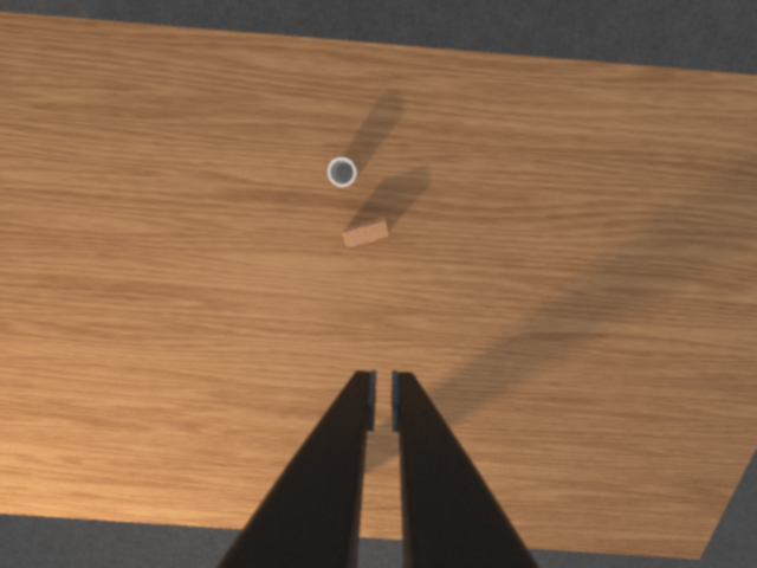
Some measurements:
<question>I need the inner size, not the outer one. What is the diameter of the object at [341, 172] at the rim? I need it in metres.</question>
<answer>0.03 metres.</answer>
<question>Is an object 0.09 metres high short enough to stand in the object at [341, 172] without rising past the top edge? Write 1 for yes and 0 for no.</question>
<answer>0</answer>
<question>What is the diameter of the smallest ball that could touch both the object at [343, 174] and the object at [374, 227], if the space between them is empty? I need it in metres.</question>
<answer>0.05 metres.</answer>
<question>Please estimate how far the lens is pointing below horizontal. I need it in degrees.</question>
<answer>73°.</answer>
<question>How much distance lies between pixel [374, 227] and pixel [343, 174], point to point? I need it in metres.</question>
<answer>0.08 metres.</answer>
